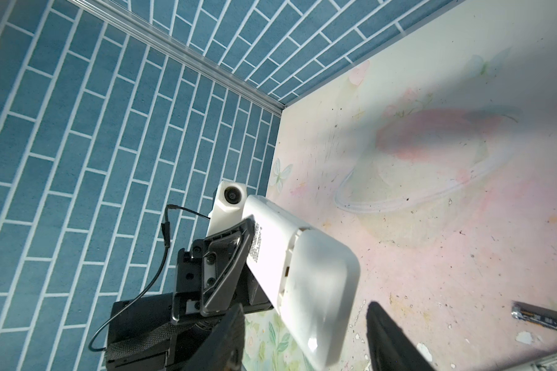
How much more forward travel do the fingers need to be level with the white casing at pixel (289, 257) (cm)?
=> Around 3.3 cm forward.
